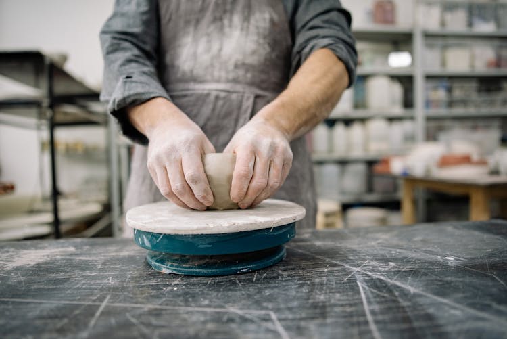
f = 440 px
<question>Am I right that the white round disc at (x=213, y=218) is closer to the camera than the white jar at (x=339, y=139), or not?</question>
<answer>Yes</answer>
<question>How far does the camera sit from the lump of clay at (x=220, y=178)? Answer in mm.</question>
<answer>That's 724 millimetres.</answer>
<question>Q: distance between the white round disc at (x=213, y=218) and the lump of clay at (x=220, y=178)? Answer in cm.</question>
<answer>Close to 6.9 centimetres.</answer>
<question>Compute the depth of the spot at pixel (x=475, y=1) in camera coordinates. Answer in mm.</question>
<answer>Roughly 2338 millimetres from the viewpoint.</answer>
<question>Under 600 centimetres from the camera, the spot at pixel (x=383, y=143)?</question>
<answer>Yes</answer>
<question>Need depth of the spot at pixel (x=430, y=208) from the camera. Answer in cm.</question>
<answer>238.1 centimetres, roughly.</answer>
